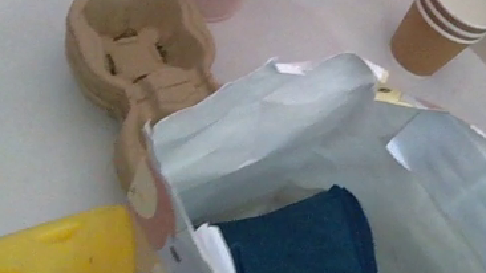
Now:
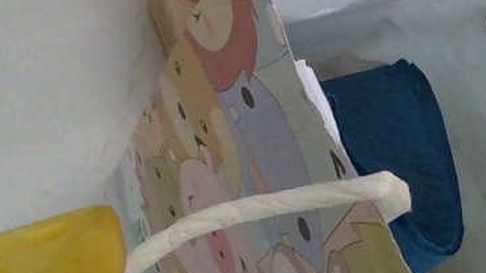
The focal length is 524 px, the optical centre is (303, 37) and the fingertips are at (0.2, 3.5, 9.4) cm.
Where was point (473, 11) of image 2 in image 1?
[378, 140]
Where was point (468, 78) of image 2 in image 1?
[388, 196]
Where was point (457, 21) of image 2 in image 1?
[369, 149]
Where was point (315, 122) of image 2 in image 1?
out of view
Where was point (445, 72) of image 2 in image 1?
[371, 192]
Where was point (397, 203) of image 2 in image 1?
out of view
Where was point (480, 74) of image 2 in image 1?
[396, 192]
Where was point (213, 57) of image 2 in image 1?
[148, 223]
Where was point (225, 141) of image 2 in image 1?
out of view
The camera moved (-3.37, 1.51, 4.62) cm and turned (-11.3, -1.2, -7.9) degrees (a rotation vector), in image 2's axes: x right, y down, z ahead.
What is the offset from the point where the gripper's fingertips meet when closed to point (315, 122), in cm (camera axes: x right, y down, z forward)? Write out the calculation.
Same point in image 1: out of view, so can't triangulate
Estimated depth ≈ 11.5 cm
Right of the camera = (x - centre x) * depth / focal length = (315 - 303) * 11.5 / 524 = 0.3 cm
Down from the camera = (y - centre y) * depth / focal length = (122 - 37) * 11.5 / 524 = 1.9 cm
Offset = (right, down, depth) - fingertips = (0.3, 1.9, 11.5) - (0.2, 3.5, 9.4) = (0.1, -1.6, 2.1) cm
Is that point where the fingertips would close? no
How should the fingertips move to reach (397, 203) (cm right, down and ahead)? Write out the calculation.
Same point in image 1: out of view, so can't triangulate
Estimated depth ≈ 10.5 cm
Right of the camera = (x - centre x) * depth / focal length = (397 - 303) * 10.5 / 524 = 1.9 cm
Down from the camera = (y - centre y) * depth / focal length = (203 - 37) * 10.5 / 524 = 3.3 cm
Offset = (right, down, depth) - fingertips = (1.9, 3.3, 10.5) - (0.2, 3.5, 9.4) = (1.7, -0.2, 1.1) cm
Is that point where the fingertips would close? maybe
